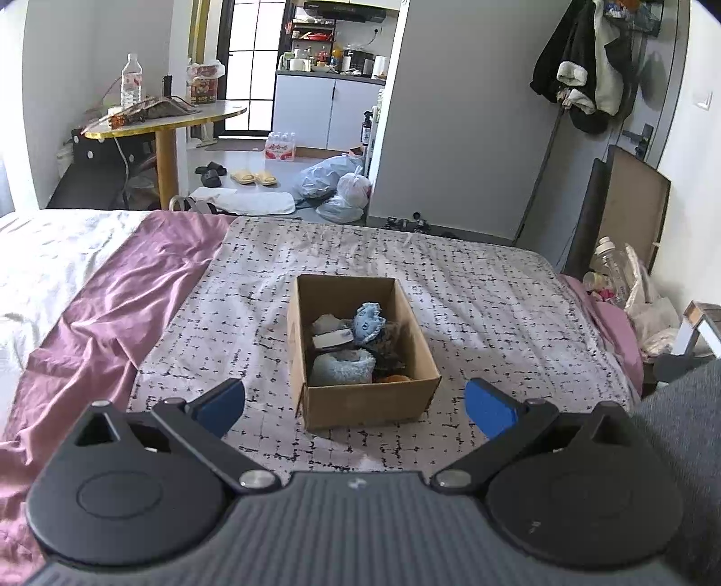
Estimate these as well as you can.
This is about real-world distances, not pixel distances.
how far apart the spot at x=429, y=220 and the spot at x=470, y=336 Around 136.8 centimetres
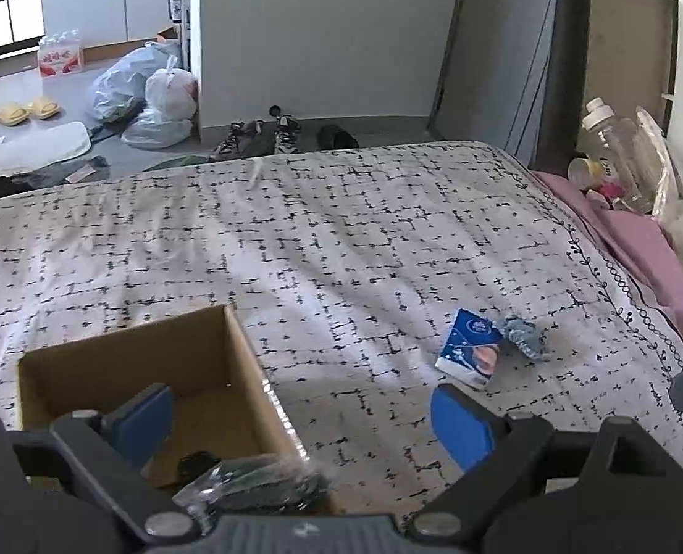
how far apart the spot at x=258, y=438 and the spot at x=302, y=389 Around 6.7 centimetres
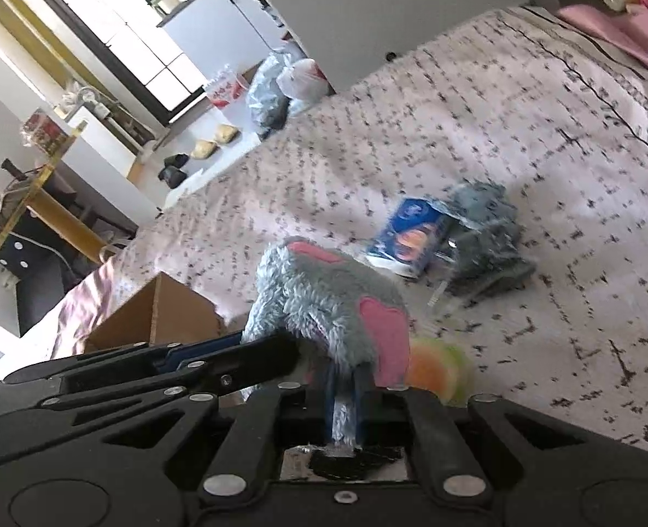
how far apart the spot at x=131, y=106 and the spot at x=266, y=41 Around 134.7 centimetres
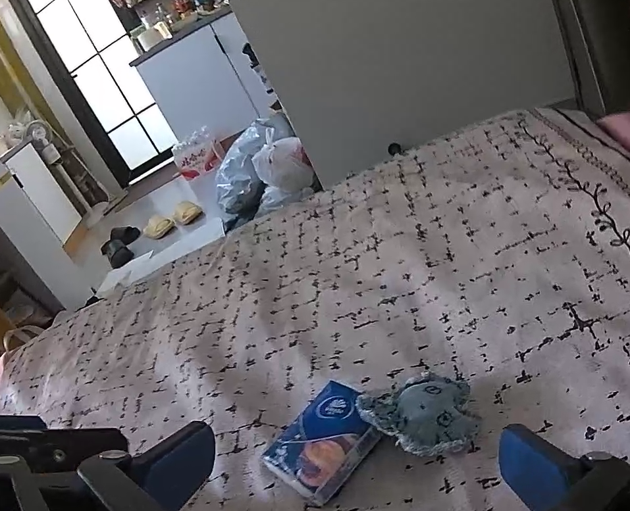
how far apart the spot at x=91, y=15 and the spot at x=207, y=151 Around 136.4 centimetres
